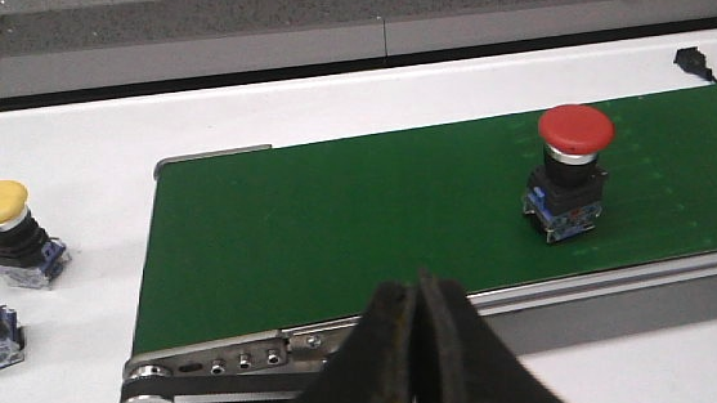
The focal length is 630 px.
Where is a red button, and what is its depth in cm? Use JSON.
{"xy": [576, 129], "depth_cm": 33.6}
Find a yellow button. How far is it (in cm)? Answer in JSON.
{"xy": [13, 192], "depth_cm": 40.7}
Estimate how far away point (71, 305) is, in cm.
43.2
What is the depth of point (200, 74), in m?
0.610
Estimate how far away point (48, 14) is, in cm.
53.7
